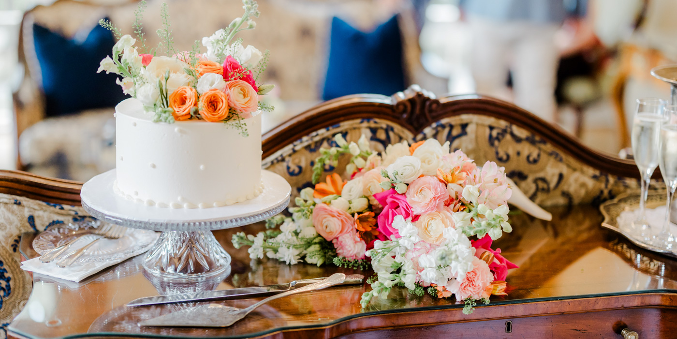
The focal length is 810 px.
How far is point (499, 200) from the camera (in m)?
1.102
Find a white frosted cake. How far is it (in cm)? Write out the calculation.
Position in the image: (185, 161)
Edges: (116, 151), (260, 170)
Size in pixels = sqrt((260 - 116)^2 + (170 - 151)^2) = 145 px
Real size: about 19.1 cm
Distance = focal length * real size / size in pixels = 810 * 19.1 / 145 = 106.7 cm
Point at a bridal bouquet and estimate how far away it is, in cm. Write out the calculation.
Position in the image: (399, 220)
Edges: (237, 234), (511, 228)
Size in pixels = sqrt((511 - 237)^2 + (234 - 228)^2) = 274 px
Real size: about 37.7 cm
Distance = focal length * real size / size in pixels = 810 * 37.7 / 274 = 111.4 cm
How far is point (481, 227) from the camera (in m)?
1.039
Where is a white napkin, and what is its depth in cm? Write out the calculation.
Position in the image: (74, 269)
Edges: (22, 269), (154, 244)
Size in pixels = sqrt((154 - 22)^2 + (269 - 244)^2) = 134 px
Real size: about 18.4 cm
Distance = focal length * real size / size in pixels = 810 * 18.4 / 134 = 111.2 cm
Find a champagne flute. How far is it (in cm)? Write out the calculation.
Position in the image: (646, 152)
Edges: (642, 238), (649, 98)
Size in pixels = sqrt((649 - 642)^2 + (238 - 98)^2) = 140 px
Real size: about 21.5 cm
Distance = focal length * real size / size in pixels = 810 * 21.5 / 140 = 124.4 cm
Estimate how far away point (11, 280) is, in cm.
121.3
